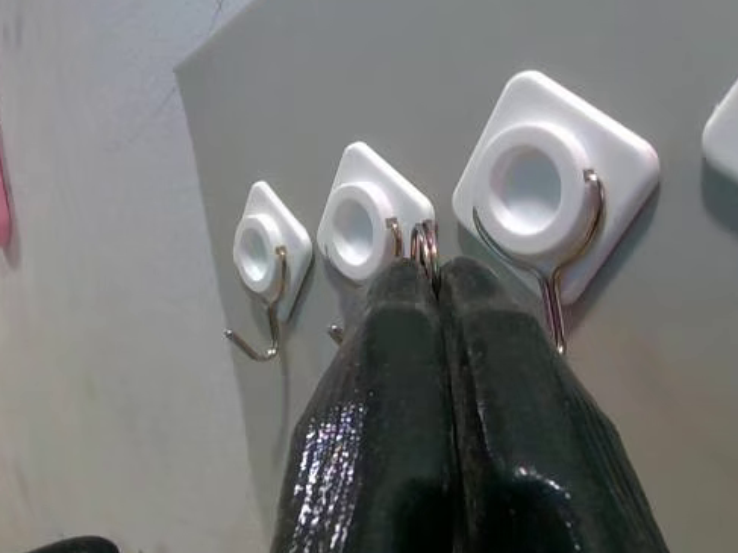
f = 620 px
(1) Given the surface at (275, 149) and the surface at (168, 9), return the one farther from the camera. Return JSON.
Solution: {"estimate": "surface at (168, 9)"}
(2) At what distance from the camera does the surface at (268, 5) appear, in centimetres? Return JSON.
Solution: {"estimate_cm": 20.6}
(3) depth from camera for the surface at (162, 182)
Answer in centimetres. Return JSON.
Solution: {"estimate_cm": 30.0}
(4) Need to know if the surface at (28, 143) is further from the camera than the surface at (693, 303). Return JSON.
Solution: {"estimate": true}
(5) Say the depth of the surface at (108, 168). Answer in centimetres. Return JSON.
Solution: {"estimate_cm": 35.4}
